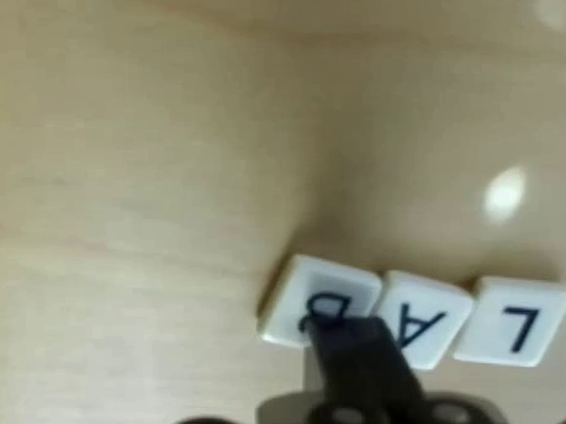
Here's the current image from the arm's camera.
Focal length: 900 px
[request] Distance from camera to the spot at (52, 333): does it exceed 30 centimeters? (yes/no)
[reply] no
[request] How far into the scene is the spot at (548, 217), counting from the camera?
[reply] 17.2 centimeters
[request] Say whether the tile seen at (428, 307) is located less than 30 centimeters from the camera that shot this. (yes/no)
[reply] yes
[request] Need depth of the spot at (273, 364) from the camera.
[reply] 18.1 centimeters
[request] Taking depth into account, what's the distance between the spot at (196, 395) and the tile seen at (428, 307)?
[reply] 5.0 centimeters
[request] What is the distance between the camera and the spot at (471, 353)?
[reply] 18.3 centimeters
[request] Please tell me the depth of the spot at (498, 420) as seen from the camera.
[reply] 13.1 centimeters
